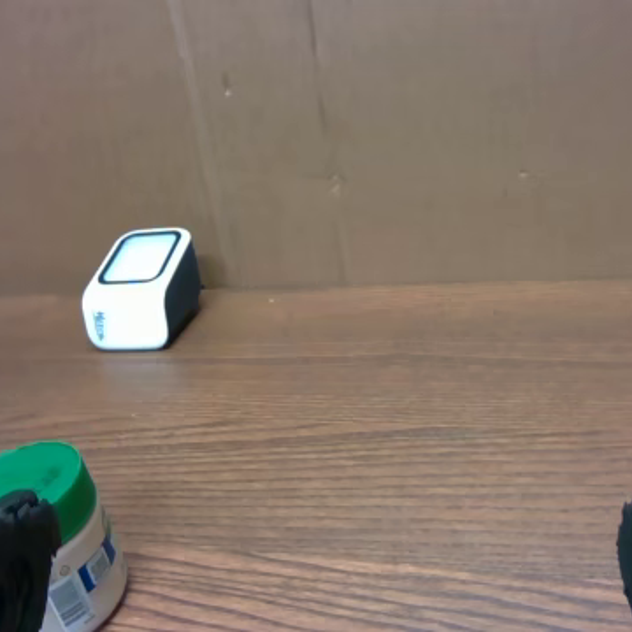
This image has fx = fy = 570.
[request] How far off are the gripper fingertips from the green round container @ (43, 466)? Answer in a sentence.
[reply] The distance from the fingertips to the green round container @ (43, 466) is 239 mm.
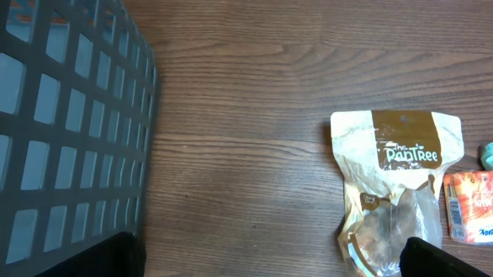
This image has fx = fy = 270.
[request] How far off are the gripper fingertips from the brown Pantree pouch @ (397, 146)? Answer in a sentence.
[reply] The distance from the fingertips to the brown Pantree pouch @ (397, 146) is 224 mm.
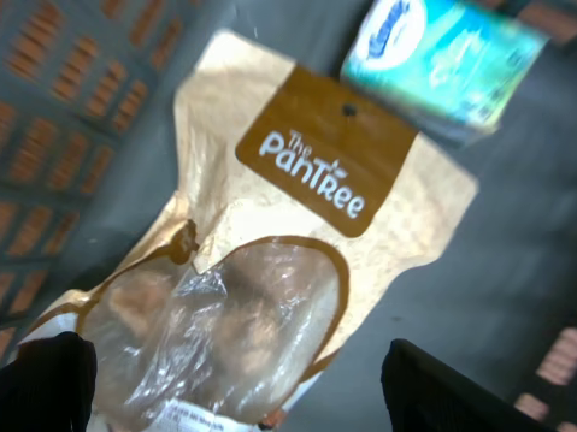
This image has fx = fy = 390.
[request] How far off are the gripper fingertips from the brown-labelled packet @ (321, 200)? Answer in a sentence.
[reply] The distance from the fingertips to the brown-labelled packet @ (321, 200) is 102 mm.
